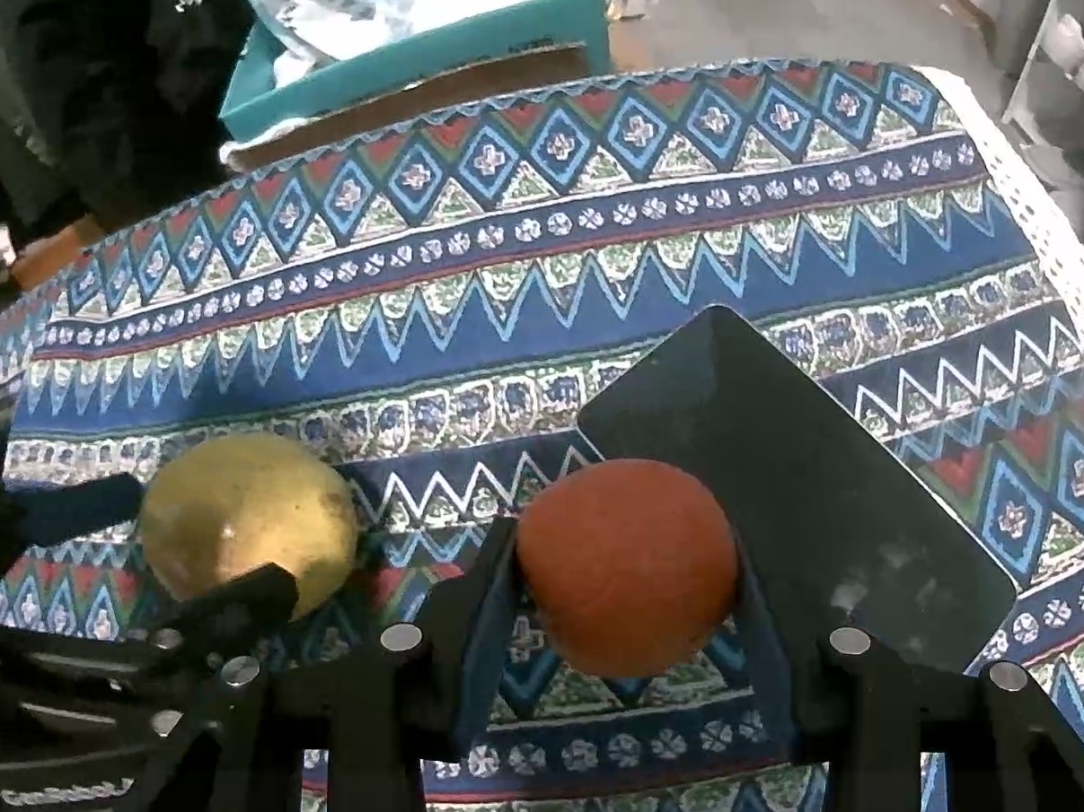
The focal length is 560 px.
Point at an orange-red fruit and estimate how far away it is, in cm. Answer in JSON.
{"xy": [625, 546], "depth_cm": 9.5}
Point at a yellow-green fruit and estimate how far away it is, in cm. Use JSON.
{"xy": [245, 502], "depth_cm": 13.3}
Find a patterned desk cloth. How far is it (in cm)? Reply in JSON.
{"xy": [415, 300], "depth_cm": 22.6}
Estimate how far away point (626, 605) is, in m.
0.092
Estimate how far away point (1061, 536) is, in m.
0.152
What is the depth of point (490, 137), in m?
0.240
